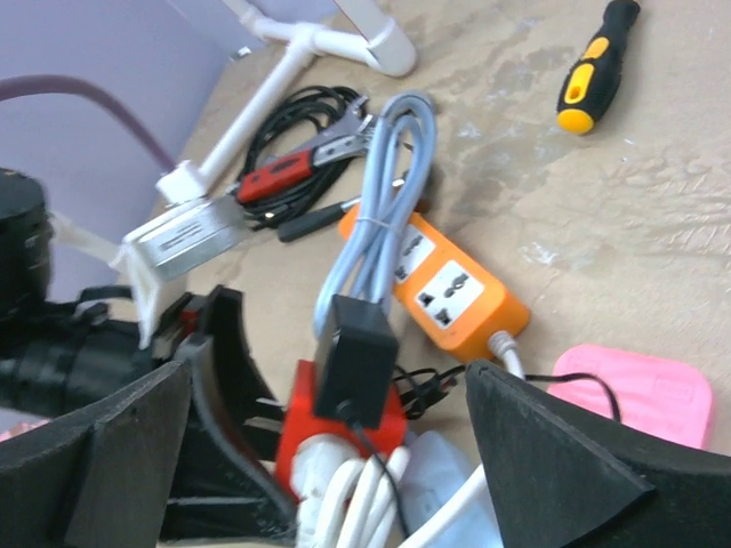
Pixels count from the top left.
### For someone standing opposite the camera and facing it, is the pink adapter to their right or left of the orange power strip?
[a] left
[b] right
[a] left

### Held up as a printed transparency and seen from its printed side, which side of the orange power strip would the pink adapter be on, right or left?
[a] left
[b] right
[b] right

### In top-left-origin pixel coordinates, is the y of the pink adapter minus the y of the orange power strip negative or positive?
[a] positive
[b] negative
[a] positive

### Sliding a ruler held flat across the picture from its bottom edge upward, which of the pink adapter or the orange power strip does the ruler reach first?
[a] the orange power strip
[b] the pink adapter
[b] the pink adapter

